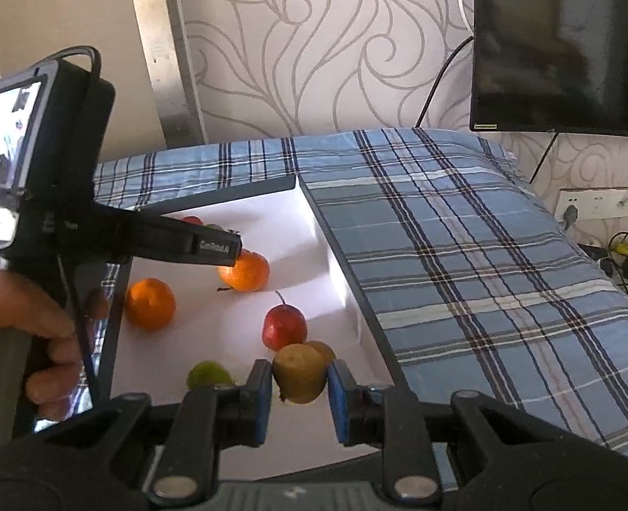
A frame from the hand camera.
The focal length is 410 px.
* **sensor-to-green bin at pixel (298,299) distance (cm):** no green bin visible
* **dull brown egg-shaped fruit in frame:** yes
